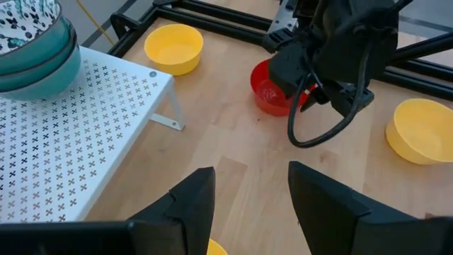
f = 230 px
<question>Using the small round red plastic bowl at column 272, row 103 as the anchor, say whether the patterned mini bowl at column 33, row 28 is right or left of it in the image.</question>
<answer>left</answer>
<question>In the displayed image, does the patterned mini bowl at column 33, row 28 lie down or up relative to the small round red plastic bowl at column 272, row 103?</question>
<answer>up</answer>
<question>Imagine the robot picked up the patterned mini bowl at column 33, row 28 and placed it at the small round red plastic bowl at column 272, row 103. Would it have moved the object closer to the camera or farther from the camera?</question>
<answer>farther</answer>
